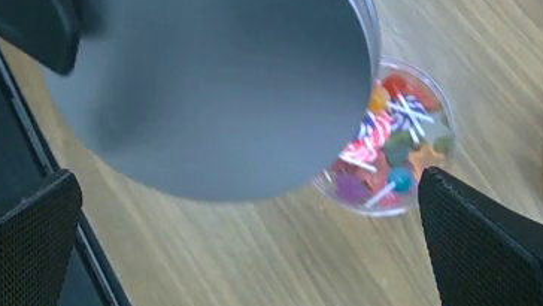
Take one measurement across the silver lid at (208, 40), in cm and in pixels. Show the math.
Physical span: about 6.8 cm
Edges: (84, 25), (376, 61)
Span in pixels = sqrt((376 - 84)^2 + (61 - 25)^2) = 294 px
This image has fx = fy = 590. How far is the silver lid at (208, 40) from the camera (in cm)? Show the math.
Distance = focal length * physical span / span in pixels = 590 * 6.8 / 294 = 13.6 cm
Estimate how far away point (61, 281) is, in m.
0.136
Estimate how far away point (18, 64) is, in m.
0.428
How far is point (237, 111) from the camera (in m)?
0.145
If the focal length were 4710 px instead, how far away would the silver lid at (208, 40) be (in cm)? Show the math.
Distance = focal length * physical span / span in pixels = 4710 * 6.8 / 294 = 108.9 cm
